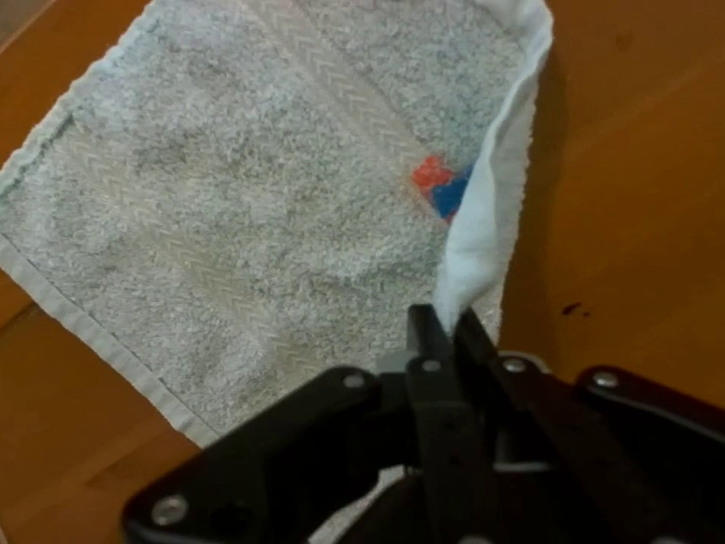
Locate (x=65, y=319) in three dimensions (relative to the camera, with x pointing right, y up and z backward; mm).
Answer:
(-131, -21, -240)

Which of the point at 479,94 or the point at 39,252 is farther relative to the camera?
the point at 39,252

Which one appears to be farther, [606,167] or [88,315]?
[88,315]

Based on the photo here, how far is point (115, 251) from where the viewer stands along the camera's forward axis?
0.754ft

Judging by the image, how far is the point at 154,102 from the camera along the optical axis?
0.691 feet

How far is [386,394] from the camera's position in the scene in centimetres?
12.6

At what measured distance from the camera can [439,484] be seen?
83mm

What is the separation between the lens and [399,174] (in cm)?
21.8

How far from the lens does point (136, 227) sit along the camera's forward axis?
227 millimetres

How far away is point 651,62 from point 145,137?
0.190 m

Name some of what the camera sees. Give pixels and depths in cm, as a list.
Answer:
- roughly square white terry cloth (227, 188): 22.1 cm
- red-and-blue gummy bear (442, 185): 21.7 cm

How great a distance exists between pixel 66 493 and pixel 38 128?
17.7 centimetres

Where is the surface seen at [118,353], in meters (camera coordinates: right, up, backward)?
(-0.109, -0.037, -0.244)

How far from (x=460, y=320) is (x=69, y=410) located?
7.84 inches

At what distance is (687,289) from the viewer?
228 mm

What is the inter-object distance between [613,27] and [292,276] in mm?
151

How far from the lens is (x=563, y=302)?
0.231 m

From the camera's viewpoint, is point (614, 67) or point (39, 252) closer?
point (614, 67)
